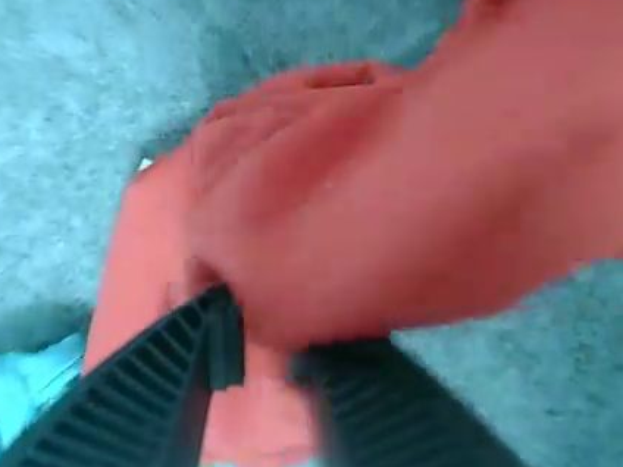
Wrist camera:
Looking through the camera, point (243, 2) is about 18.0 cm away.
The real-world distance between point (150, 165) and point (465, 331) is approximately 10.5 cm.
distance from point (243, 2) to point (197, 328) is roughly 10.2 cm
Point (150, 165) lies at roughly 18.4 cm from the camera.
